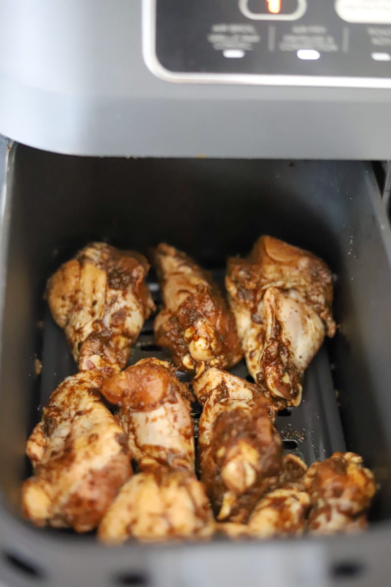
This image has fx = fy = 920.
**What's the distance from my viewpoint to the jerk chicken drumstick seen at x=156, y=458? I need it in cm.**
46.3

